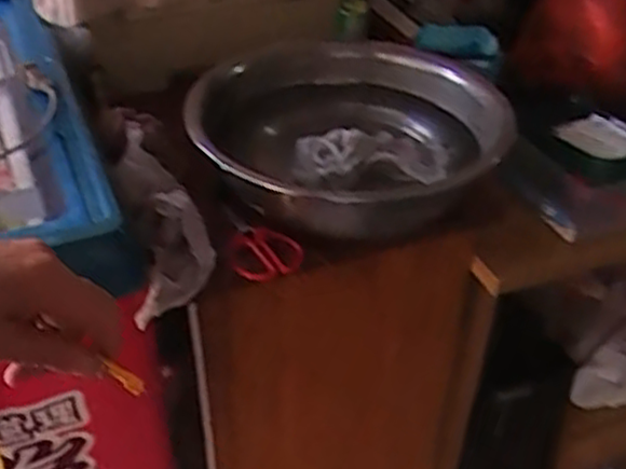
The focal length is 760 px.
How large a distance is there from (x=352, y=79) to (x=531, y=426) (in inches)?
21.40

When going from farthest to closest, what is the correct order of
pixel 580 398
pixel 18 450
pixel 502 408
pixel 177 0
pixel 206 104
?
pixel 580 398
pixel 502 408
pixel 177 0
pixel 206 104
pixel 18 450

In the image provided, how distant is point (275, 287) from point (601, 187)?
42.0 cm

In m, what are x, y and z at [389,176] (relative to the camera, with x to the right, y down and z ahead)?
(0.078, -0.059, 0.770)

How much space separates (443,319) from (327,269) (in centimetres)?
19.1

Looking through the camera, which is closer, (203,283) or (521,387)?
(203,283)

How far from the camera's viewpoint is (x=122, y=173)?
74.6cm

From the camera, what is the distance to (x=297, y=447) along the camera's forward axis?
92.0 centimetres

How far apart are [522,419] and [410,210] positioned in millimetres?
486

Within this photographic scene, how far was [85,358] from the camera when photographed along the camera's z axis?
1.341 feet

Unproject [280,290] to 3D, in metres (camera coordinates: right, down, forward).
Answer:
(-0.033, 0.056, 0.748)

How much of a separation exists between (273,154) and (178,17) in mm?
271

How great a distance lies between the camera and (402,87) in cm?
94.7

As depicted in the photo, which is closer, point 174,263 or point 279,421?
point 174,263

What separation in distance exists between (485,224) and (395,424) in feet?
0.85

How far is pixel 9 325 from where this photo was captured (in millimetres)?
386

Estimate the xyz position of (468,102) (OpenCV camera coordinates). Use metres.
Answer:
(0.181, -0.153, 0.877)

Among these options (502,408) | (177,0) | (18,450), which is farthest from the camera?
(502,408)

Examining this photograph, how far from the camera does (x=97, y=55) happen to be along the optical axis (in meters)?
0.96

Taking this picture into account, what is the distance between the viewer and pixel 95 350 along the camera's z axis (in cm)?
42.3

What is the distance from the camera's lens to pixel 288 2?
3.303ft

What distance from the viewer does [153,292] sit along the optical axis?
0.67 meters
